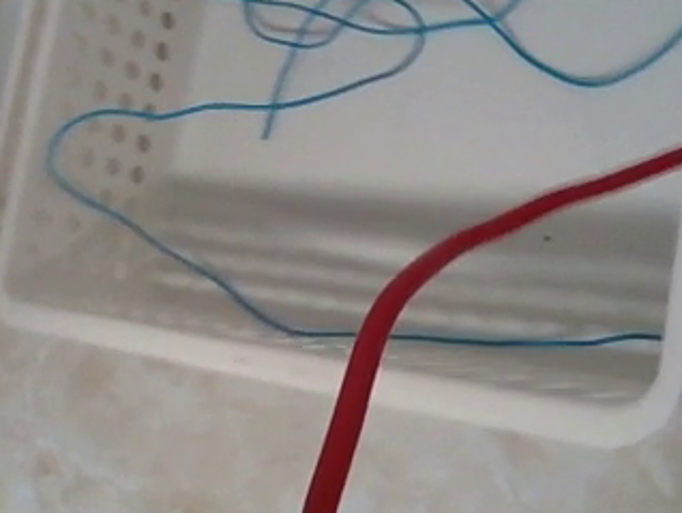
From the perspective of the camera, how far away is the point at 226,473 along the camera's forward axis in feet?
1.164

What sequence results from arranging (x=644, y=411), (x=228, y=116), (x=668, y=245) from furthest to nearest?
(x=228, y=116) > (x=668, y=245) > (x=644, y=411)

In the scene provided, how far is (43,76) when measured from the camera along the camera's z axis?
33.4 cm

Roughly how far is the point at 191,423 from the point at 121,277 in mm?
73

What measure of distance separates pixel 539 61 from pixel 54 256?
0.207 meters

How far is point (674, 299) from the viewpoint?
8.09 inches

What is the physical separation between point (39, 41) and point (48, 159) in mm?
48

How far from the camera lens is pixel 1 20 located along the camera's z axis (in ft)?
1.583

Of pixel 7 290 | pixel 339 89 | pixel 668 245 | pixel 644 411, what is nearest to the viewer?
pixel 644 411

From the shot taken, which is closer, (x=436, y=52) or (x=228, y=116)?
(x=436, y=52)

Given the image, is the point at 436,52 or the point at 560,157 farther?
the point at 436,52

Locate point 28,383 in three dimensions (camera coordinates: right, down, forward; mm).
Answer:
(-159, 65, 422)

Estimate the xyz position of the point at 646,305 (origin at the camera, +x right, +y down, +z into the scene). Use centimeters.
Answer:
(10.1, 1.6, 28.3)

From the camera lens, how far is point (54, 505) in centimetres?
39.9

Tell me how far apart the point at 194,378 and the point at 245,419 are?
0.033 m

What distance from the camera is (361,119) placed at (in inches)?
13.78

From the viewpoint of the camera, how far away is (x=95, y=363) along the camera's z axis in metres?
0.402

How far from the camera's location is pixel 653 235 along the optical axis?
28.6cm

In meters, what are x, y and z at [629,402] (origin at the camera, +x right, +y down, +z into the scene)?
(0.069, 0.035, 0.206)

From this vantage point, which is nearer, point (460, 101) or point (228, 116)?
point (460, 101)

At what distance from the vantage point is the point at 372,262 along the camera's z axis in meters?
0.337

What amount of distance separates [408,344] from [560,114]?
0.332ft

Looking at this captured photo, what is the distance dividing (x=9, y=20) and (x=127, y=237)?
0.610 feet
